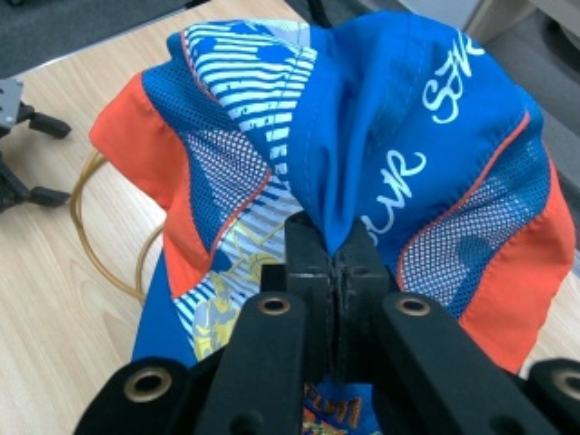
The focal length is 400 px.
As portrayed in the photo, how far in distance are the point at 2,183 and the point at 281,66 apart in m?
0.40

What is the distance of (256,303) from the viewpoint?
0.07 m

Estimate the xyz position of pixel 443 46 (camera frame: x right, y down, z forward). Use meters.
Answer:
(0.044, -0.050, 0.114)

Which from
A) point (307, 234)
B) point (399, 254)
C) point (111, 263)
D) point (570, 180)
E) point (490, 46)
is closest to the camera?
point (307, 234)

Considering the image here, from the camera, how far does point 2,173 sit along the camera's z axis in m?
0.39

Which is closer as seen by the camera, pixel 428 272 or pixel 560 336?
pixel 428 272

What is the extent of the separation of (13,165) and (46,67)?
0.519ft

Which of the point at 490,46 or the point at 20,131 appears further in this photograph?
the point at 490,46

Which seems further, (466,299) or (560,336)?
(560,336)

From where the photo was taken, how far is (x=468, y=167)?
0.370 feet

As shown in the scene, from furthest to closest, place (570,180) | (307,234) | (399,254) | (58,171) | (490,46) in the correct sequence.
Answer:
(490,46) → (570,180) → (58,171) → (399,254) → (307,234)

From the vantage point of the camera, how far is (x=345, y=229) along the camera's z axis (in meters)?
0.09

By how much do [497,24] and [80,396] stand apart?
1.78m

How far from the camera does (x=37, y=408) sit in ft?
1.18

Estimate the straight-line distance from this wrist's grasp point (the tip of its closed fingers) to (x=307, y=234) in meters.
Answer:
0.02

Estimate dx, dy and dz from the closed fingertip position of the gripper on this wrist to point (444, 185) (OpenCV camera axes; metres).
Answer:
(0.036, -0.016, 0.001)

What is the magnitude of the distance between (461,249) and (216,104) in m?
0.09

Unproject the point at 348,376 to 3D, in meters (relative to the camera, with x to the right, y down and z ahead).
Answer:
(0.012, 0.033, 0.082)

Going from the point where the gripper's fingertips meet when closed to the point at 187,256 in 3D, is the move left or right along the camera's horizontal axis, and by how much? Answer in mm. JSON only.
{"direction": "left", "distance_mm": 46}

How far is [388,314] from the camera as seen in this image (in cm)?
7.0

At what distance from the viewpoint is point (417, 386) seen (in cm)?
5.8

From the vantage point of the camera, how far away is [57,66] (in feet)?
1.76

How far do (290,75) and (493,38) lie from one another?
72.64 inches

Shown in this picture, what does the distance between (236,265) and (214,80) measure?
5.7 centimetres

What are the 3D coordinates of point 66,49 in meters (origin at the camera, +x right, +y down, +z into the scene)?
(-0.799, -0.599, 1.390)

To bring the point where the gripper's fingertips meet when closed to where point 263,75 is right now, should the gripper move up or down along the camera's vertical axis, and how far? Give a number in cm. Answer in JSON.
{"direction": "up", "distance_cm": 4.7}

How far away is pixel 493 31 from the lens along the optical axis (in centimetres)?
154.8
